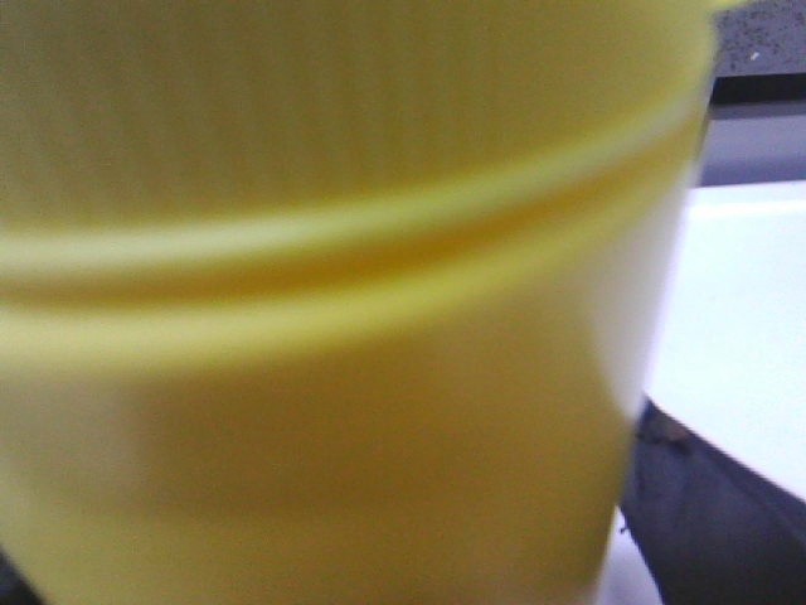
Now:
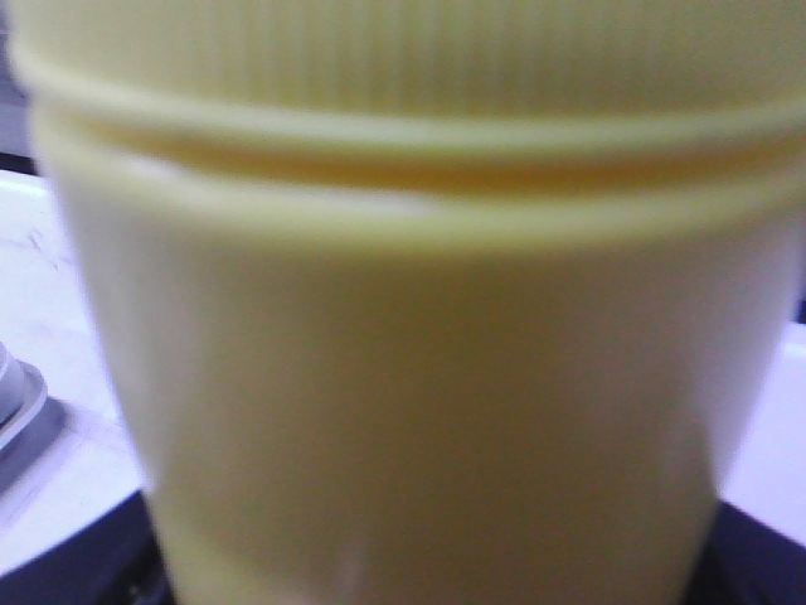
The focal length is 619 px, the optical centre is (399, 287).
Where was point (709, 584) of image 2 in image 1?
on the gripper
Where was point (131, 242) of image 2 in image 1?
out of view
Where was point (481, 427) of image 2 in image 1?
moved
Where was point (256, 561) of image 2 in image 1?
on the gripper
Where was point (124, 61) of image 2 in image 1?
out of view
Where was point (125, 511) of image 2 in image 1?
on the gripper
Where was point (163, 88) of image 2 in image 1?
out of view
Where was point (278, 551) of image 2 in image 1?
on the gripper
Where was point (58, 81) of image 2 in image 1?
out of view
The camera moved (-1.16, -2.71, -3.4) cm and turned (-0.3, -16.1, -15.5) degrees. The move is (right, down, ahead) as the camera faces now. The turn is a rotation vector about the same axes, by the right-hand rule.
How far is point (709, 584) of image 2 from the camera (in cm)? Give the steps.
Same point in image 1: it moves with the camera, so can't triangulate
Depth ≈ 6.1 cm
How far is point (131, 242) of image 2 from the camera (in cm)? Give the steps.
Same point in image 1: out of view, so can't triangulate
Depth ≈ 17.8 cm
